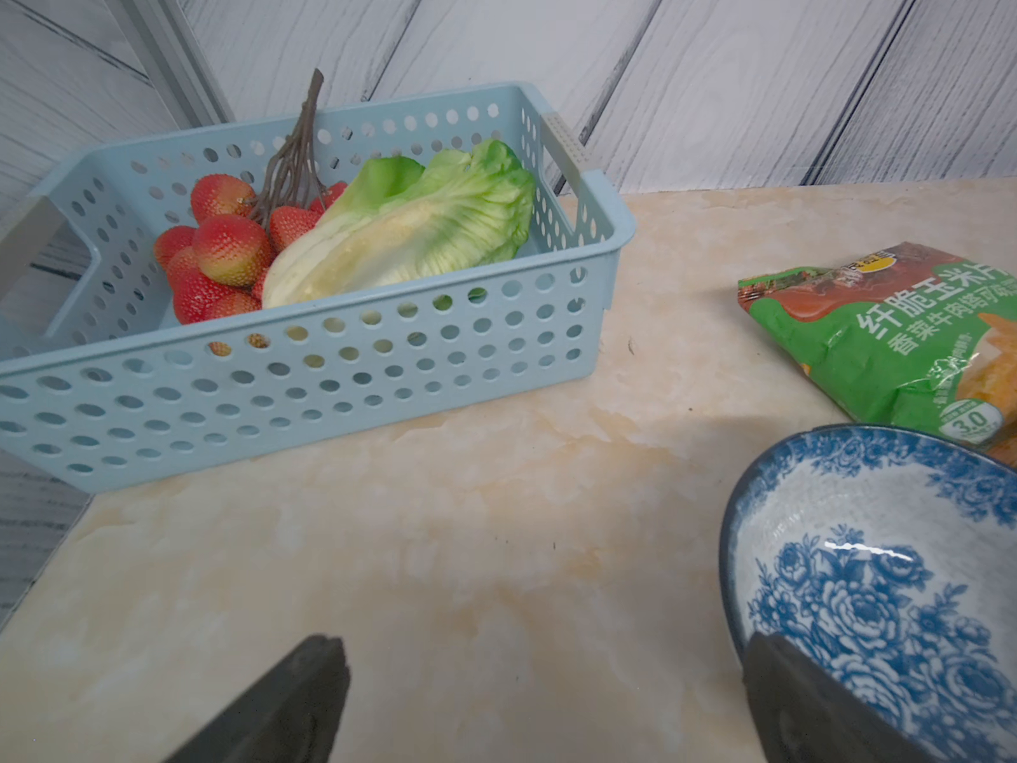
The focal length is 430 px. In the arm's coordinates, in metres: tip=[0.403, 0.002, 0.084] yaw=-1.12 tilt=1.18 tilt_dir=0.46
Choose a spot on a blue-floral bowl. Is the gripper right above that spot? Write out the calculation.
Blue-floral bowl: pixel (945, 586)
Going straight down, the gripper lands at: (533, 695)
Gap right in the picture ~ 0.150 m
Gap up in the picture ~ 0.027 m
Picture right, in the arm's axes = (cos(yaw), sin(yaw)) = (cos(-1.12), sin(-1.12)) = (0.436, -0.900)
Picture up, in the arm's axes = (-sin(yaw), cos(yaw)) = (0.900, 0.436)
Move = gap right * picture right + gap up * picture up = 0.150 * (0.436, -0.900) + 0.027 * (0.900, 0.436) = (0.090, -0.123) m
Goal = tip + move = (0.403, 0.002) + (0.090, -0.123) = (0.493, -0.121) m
Length of the move = sqrt(0.090**2 + (-0.123)**2) = 0.152 m
Lined up (within 0.02 m)? 0.152 >= 0.02, so no
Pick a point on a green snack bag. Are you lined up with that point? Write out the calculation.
Green snack bag: pixel (932, 345)
Going straight down, the gripper lands at: (533, 695)
Gap right in the picture ~ 0.178 m
Gap up in the picture ~ 0.114 m
Picture right, in the arm's axes = (cos(yaw), sin(yaw)) = (cos(-1.12), sin(-1.12)) = (0.436, -0.900)
Picture up, in the arm's axes = (-sin(yaw), cos(yaw)) = (0.900, 0.436)
Move = gap right * picture right + gap up * picture up = 0.178 * (0.436, -0.900) + 0.114 * (0.900, 0.436) = (0.180, -0.110) m
Goal = tip + move = (0.403, 0.002) + (0.180, -0.110) = (0.583, -0.108) m
Length of the move = sqrt(0.180**2 + (-0.110)**2) = 0.211 m
Lined up (within 0.02 m)? 0.211 >= 0.02, so no
